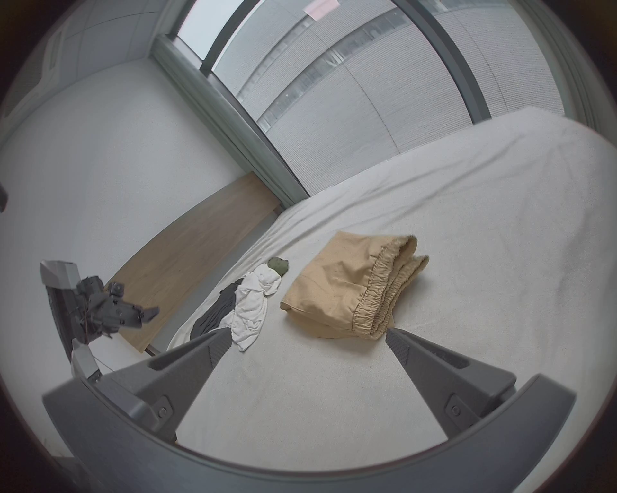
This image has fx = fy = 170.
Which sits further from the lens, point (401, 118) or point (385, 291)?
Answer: It would be point (401, 118).
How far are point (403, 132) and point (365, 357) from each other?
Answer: Just about 46.3in.
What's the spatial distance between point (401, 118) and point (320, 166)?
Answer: About 26.3in, straight-line.
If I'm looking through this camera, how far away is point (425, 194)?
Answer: It's roughly 14.4in from the lens.
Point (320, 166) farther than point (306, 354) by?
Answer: I'd say 37.7in.
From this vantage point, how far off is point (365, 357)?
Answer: I'd say 7.7in.
